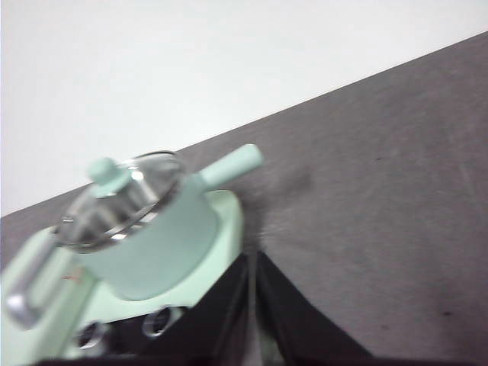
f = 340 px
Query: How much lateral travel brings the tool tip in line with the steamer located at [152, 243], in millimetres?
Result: Looks like 97 mm left.
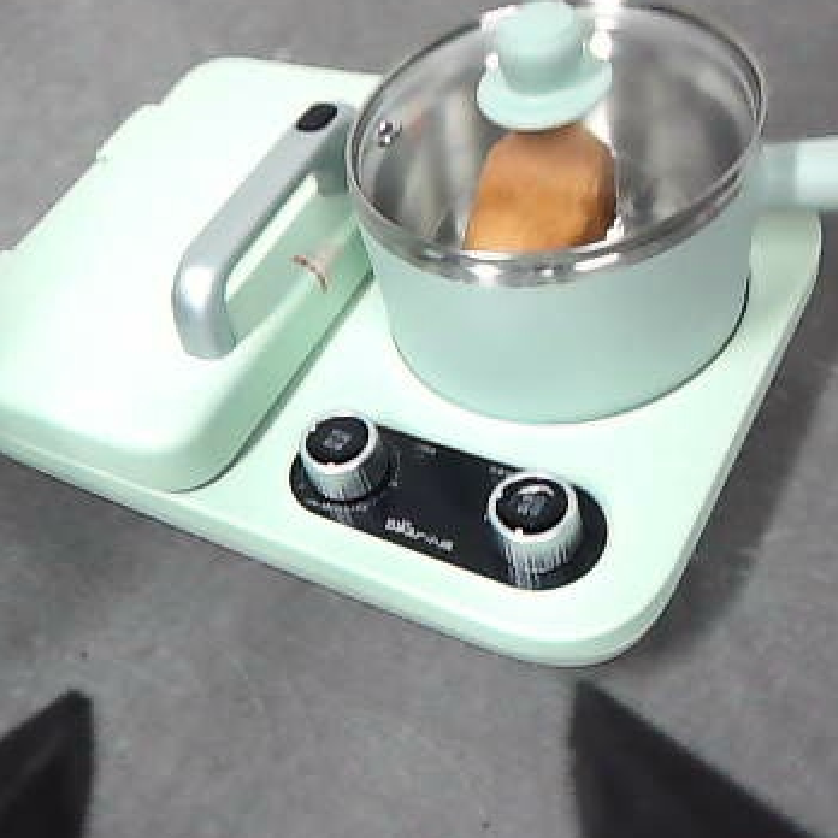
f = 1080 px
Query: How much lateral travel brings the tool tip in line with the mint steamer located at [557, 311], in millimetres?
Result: Looks like 82 mm right.
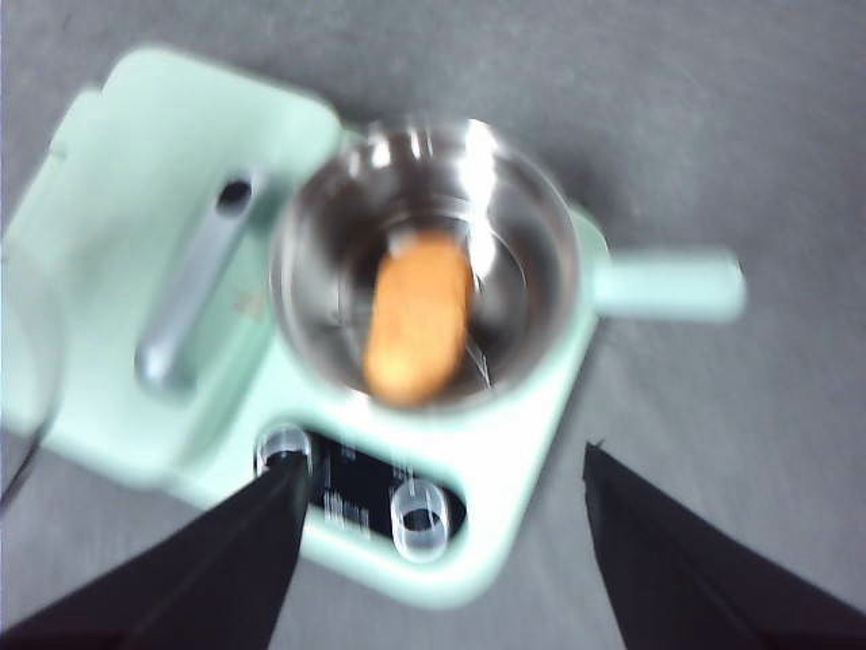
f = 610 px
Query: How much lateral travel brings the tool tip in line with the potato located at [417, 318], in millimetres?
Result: Looks like 13 mm left.
